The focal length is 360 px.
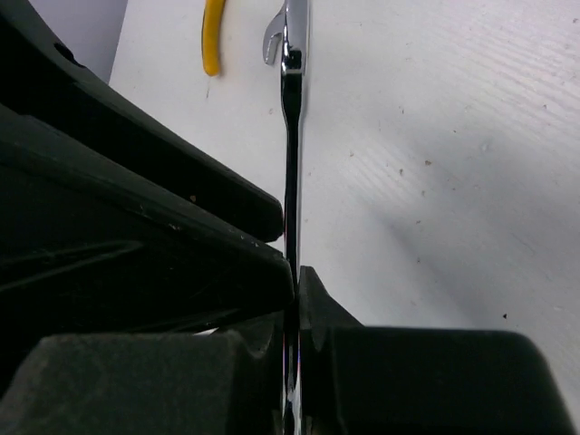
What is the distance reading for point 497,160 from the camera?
163 millimetres

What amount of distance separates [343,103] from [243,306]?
0.174 meters

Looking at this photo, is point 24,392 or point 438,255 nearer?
point 24,392

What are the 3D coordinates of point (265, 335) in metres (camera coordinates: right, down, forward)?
(-0.006, 0.025, 0.078)

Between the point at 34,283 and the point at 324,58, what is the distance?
0.710 ft

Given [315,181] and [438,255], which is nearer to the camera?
[438,255]

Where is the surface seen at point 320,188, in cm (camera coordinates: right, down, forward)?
(1.7, -2.1, 23.9)

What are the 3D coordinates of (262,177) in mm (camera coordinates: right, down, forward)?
(-25, -34, 281)

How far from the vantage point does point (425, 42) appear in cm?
18.7

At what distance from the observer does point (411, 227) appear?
0.194 metres

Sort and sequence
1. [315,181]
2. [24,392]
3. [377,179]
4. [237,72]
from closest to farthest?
[24,392], [377,179], [315,181], [237,72]

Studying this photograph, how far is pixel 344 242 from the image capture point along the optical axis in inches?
8.86

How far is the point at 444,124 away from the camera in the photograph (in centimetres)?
18.0

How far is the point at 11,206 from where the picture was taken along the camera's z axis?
0.062 meters

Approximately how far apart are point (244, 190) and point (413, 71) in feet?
0.430

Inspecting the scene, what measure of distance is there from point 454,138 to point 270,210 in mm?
111

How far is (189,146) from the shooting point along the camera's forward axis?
0.113 meters

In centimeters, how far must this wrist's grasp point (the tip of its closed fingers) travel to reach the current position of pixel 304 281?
2.6

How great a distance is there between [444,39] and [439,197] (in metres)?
0.080

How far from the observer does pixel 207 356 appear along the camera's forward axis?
0.110 ft

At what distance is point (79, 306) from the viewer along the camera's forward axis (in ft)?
0.240

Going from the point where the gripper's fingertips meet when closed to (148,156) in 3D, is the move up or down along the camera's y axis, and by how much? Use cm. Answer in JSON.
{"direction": "up", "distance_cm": 4.3}

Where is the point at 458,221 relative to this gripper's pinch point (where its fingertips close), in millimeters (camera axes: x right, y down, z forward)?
(83, -22, 28)

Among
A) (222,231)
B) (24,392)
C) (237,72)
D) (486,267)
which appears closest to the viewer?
(24,392)

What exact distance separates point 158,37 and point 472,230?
1.318ft

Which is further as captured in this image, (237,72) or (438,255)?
(237,72)

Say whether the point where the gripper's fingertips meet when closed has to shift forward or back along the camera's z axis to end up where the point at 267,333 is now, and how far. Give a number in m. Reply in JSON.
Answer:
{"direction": "back", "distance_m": 0.068}
